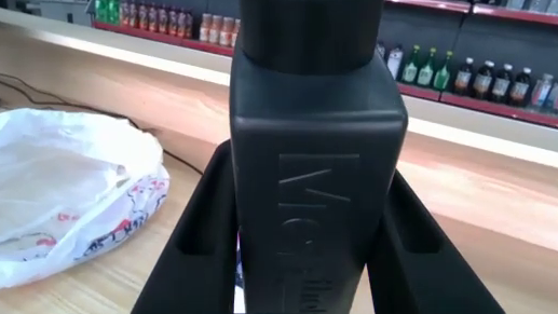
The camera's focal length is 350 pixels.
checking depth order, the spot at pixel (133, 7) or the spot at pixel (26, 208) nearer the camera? The spot at pixel (26, 208)
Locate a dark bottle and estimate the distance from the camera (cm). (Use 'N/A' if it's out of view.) (313, 151), 7 cm
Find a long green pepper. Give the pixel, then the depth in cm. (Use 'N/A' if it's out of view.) N/A
